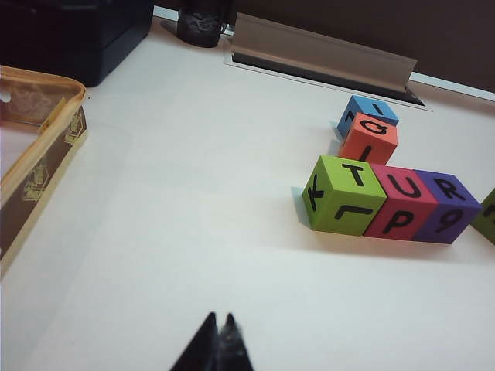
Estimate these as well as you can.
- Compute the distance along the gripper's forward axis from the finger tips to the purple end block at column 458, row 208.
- about 20.9 cm
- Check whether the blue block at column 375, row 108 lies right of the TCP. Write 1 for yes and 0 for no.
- 1
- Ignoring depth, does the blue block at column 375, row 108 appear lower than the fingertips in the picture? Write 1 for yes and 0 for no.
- 0
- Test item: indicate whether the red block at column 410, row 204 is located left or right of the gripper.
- right
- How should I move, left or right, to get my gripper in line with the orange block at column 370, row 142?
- right
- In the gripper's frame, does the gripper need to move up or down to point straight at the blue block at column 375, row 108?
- down
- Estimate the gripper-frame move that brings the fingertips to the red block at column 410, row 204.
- 14.4 cm to the right, 8.4 cm down, 19.9 cm forward
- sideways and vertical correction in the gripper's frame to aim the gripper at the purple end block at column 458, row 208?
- 19.3 cm to the right, 9.4 cm down
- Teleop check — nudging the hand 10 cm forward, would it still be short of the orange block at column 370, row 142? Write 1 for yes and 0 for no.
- 1
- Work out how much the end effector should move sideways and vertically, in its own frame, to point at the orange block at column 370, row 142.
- 13.6 cm to the right, 6.8 cm down
